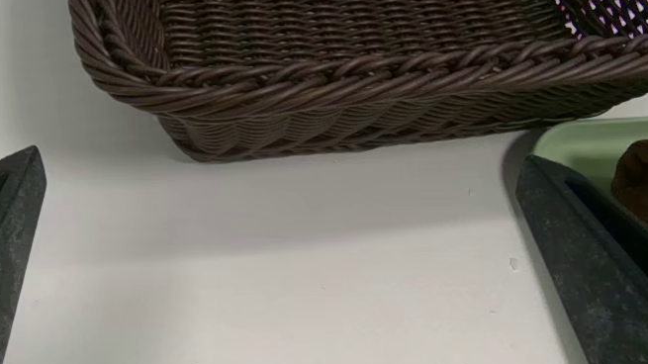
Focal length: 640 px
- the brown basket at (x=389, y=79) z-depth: 22.6cm
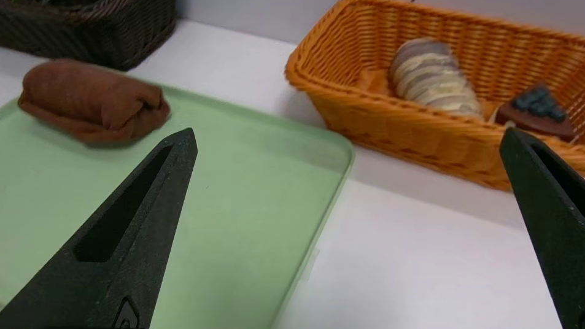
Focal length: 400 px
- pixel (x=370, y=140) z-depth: 39.3cm
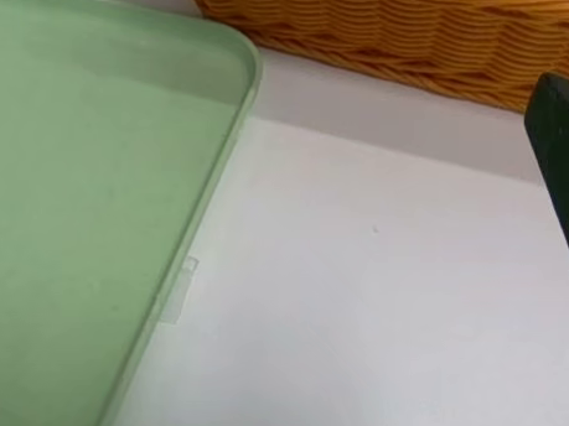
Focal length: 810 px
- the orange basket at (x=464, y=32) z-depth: 34.4cm
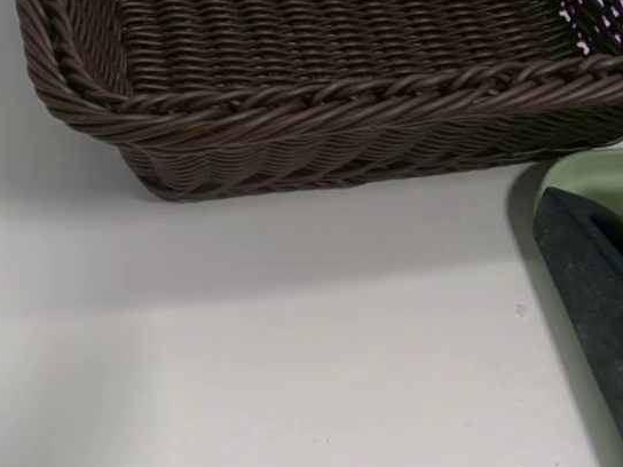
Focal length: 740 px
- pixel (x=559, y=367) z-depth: 30.7cm
